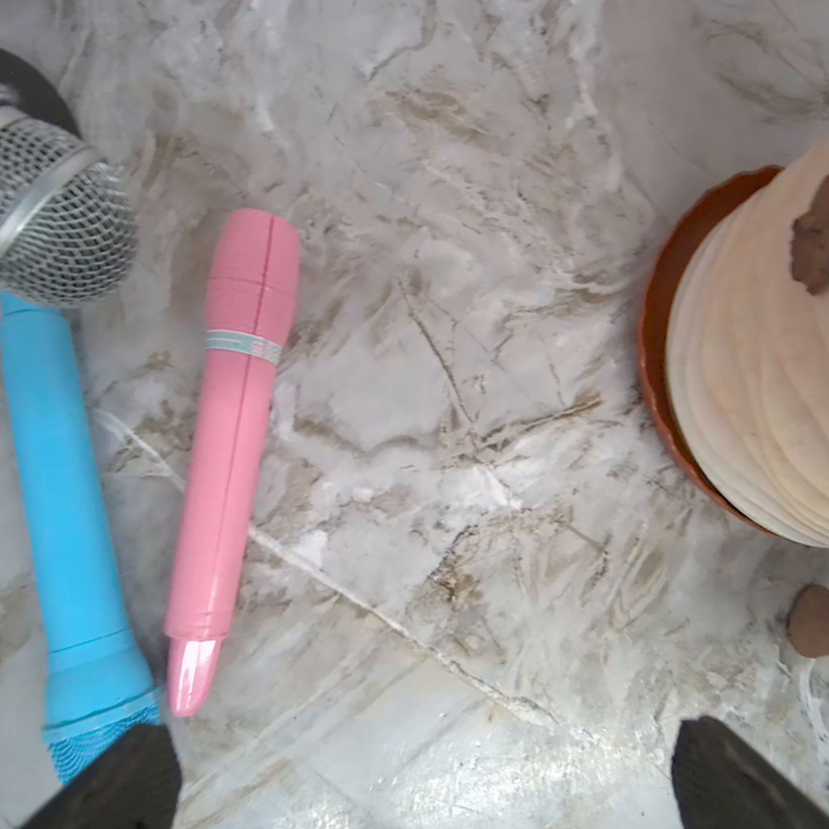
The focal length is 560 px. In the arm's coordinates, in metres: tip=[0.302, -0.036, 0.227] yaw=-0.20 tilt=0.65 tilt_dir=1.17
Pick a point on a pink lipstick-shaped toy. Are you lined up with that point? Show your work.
Pink lipstick-shaped toy: at (252, 285)
Where the gripper would land, going straight down: (370, 599)
Error right in the image ≈ -0.061 m
Error up in the image ≈ 0.147 m
Image right, in the arm's axes = (cos(yaw), sin(yaw)) = (cos(-0.20), sin(-0.20)) = (0.980, -0.199)
Image up, in the arm's axes = (-sin(yaw), cos(yaw)) = (0.199, 0.980)
Move = error right * image right + error up * image up = -0.061 * (0.980, -0.199) + 0.147 * (0.199, 0.980) = (-0.031, 0.156) m
Target = tip + move = (0.302, -0.036) + (-0.031, 0.156) = (0.271, 0.120) m
Distance to move = sqrt((-0.031)^2 + 0.156^2) = 0.159 m
Lined up (within 0.02 m)? 0.159 >= 0.02, so no
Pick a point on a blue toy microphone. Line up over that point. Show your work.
Blue toy microphone: at (97, 688)
Where the gripper would land, going straight down: (370, 599)
Error right in the image ≈ -0.122 m
Error up in the image ≈ -0.029 m
Image right, in the arm's axes = (cos(yaw), sin(yaw)) = (cos(-0.20), sin(-0.20)) = (0.980, -0.199)
Image up, in the arm's axes = (-sin(yaw), cos(yaw)) = (0.199, 0.980)
Move = error right * image right + error up * image up = -0.122 * (0.980, -0.199) + (-0.029) * (0.199, 0.980) = (-0.125, -0.004) m
Target = tip + move = (0.302, -0.036) + (-0.125, -0.004) = (0.177, -0.040) m
Distance to move = sqrt((-0.125)^2 + (-0.004)^2) = 0.125 m
Lined up before the move (within 0.02 m)? 0.125 >= 0.02, so no
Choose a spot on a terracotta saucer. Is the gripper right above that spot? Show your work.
Terracotta saucer: at (696, 227)
Where the gripper would land, going straight down: (370, 599)
Error right in the image ≈ 0.190 m
Error up in the image ≈ 0.202 m
Image right, in the arm's axes = (cos(yaw), sin(yaw)) = (cos(-0.20), sin(-0.20)) = (0.980, -0.199)
Image up, in the arm's axes = (-sin(yaw), cos(yaw)) = (0.199, 0.980)
Move = error right * image right + error up * image up = 0.190 * (0.980, -0.199) + 0.202 * (0.199, 0.980) = (0.226, 0.160) m
Target = tip + move = (0.302, -0.036) + (0.226, 0.160) = (0.528, 0.124) m
Distance to move = sqrt(0.226^2 + 0.160^2) = 0.277 m
Lined up (within 0.02 m)? 0.277 >= 0.02, so no
